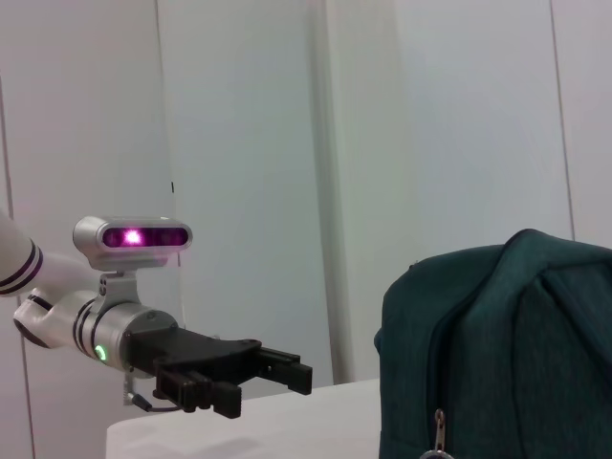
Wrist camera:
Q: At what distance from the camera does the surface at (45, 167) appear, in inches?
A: About 50.6 inches from the camera.
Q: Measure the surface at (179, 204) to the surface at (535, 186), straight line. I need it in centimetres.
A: ~84.7 centimetres
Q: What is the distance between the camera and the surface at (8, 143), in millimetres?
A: I'd estimate 1259 millimetres.
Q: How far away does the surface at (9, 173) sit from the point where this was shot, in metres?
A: Approximately 1.271 metres.
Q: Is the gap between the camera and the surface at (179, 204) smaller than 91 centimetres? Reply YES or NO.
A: NO
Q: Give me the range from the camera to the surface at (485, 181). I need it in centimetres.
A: I'd say 81.1 centimetres.
